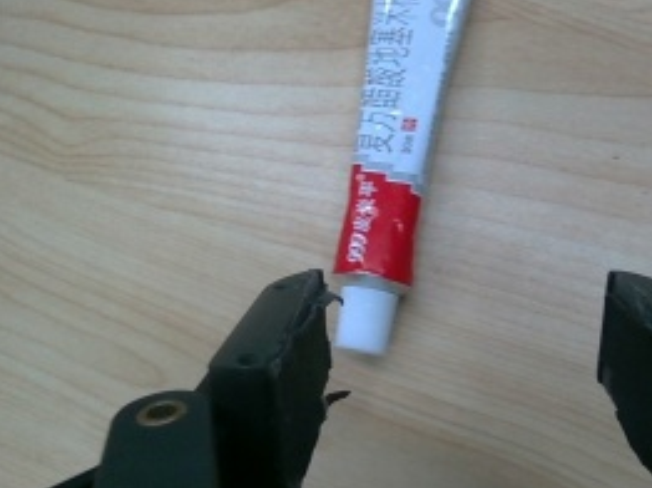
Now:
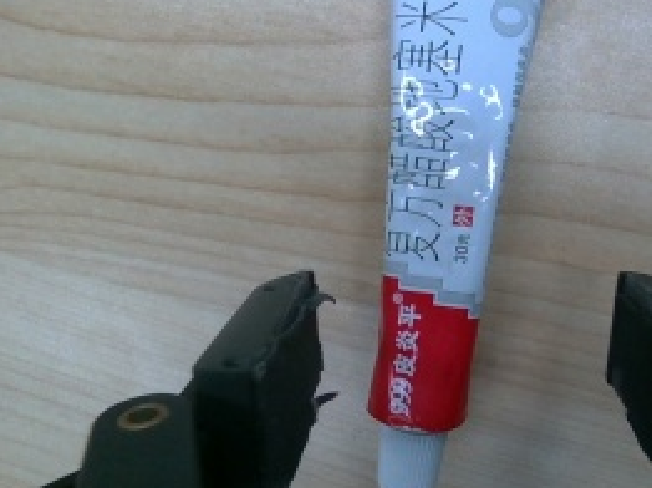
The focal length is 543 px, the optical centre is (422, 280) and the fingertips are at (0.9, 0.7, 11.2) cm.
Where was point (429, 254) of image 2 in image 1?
[384, 148]
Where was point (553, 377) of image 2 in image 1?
[488, 282]
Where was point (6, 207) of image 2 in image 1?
[92, 152]
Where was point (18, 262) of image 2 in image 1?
[89, 191]
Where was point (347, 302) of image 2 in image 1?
[327, 221]
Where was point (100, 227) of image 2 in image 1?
[158, 166]
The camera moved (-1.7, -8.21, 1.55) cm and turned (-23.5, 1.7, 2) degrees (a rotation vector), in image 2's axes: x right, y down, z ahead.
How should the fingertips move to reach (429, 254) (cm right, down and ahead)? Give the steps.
Same point in image 1: (384, 148)
Lens distortion: small
With the camera's turn undone = (384, 148) rotated by (23.5, -1.7, -2) degrees = (347, -130)
Parallax in y = -130 − 254 = -384 px
Pixels from centre = -130 − 280 = -410 px
Depth = (focal length × move down − pixels from centre × move ahead) / parallax = (543 × (-8.21) − (-410) × 1.55) / (-384) = (-4458.03 − (-635.5)) / (-384) = -3822.53 / (-384) = 10.0 cm
Right of the camera = (x − centre x) × depth / focal length = (429 − 422) × 10.0 / 543 = 0.1 cm
Down from the camera = (y − centre y) × depth / focal length = (254 − 280) × 10.0 / 543 = -0.5 cm
Offset = (right, down, depth) − fingertips = (0.1, -0.5, 10.0) − (0.9, 0.7, 11.2) = (-0.8, -1.2, -1.2) cm
Would the fingertips close on that exact spot? maybe
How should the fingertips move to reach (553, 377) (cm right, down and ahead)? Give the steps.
Same point in image 1: (488, 282)
Lens distortion: small
With the camera's turn undone = (488, 282) rotated by (23.5, -1.7, -2) degrees = (472, 44)
Parallax in y = 44 − 377 = -333 px
Pixels from centre = 44 − 280 = -236 px
Depth = (focal length × move down − pixels from centre × move ahead) / parallax = (543 × (-8.21) − (-236) × 1.55) / (-333) = (-4458.03 − (-365.8)) / (-333) = -4092.23 / (-333) = 12.3 cm
Right of the camera = (x − centre x) × depth / focal length = (553 − 422) × 12.3 / 543 = 3.0 cm
Down from the camera = (y − centre y) × depth / focal length = (377 − 280) × 12.3 / 543 = 2.2 cm
Offset = (right, down, depth) − fingertips = (3.0, 2.2, 12.3) − (0.9, 0.7, 11.2) = (2.1, 1.5, 1.1) cm
Would the fingertips close on that exact spot? maybe
